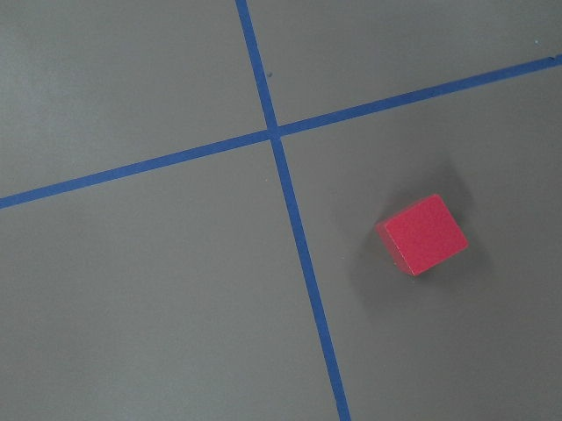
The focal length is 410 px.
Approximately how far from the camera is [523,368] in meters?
0.368

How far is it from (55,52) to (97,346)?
11.43 inches

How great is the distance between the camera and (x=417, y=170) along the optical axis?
38.0 centimetres

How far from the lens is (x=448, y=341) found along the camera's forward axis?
0.372 metres

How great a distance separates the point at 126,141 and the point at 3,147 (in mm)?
124

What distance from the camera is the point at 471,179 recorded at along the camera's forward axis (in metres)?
0.377

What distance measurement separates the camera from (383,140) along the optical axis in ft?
1.255

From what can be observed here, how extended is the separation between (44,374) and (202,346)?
156 millimetres

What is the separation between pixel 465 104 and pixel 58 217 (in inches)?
15.85

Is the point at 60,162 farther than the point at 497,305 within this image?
Yes

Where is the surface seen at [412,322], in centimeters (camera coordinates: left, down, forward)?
(-12.1, 10.1, 37.5)

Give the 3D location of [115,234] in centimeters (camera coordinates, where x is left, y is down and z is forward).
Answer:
(15.9, 2.2, 39.1)

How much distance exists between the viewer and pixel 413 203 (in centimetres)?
36.4

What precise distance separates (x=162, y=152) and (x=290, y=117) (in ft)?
0.418

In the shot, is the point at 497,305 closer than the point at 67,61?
Yes

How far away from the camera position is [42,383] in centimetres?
38.9

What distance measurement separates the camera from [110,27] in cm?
39.9

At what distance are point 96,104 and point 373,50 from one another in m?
0.272

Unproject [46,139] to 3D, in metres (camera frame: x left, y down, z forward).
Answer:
(0.230, -0.071, 0.398)

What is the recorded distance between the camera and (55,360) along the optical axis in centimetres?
38.9
